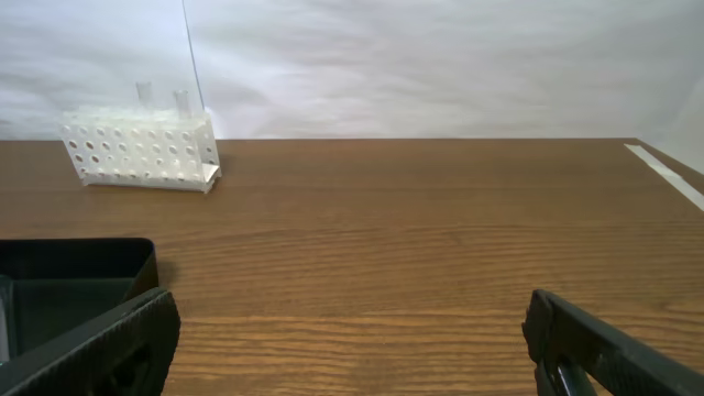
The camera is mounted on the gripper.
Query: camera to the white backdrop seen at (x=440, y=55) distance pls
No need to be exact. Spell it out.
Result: fifty-six centimetres
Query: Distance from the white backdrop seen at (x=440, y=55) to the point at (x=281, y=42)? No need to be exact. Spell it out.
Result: twenty-five centimetres
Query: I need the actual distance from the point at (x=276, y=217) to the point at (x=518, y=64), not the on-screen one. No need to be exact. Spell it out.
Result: forty-six centimetres
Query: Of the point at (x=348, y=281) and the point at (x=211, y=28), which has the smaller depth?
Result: the point at (x=348, y=281)
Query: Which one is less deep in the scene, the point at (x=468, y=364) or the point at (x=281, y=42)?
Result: the point at (x=468, y=364)
